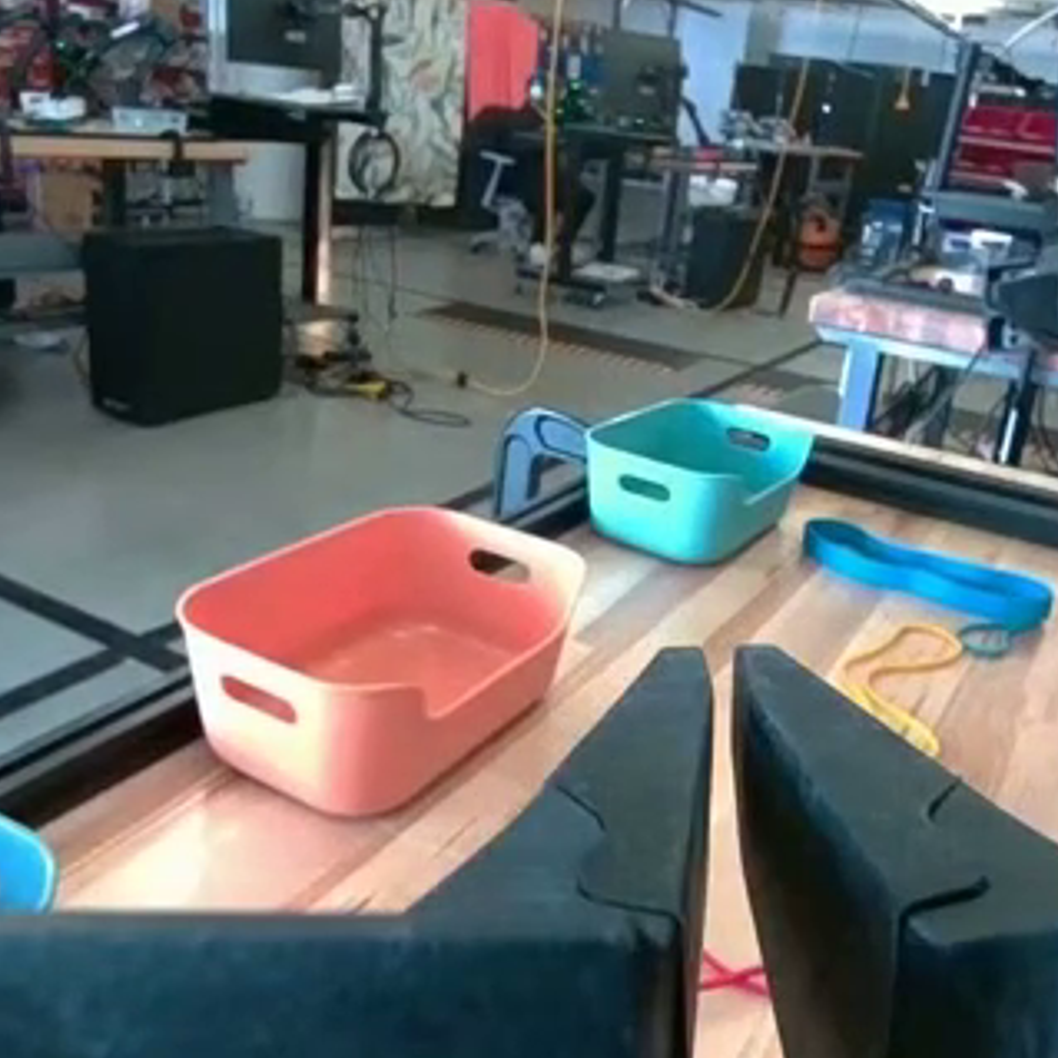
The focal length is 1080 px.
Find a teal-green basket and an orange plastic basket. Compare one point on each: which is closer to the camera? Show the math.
Teal-green basket: pixel (658, 502), depth ≈ 60.9 cm
Orange plastic basket: pixel (376, 641), depth ≈ 47.8 cm
Compare the depths: 47.8 < 60.9
Answer: orange plastic basket
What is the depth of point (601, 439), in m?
0.67
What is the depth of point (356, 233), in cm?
561.3
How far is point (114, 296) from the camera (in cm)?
332.2
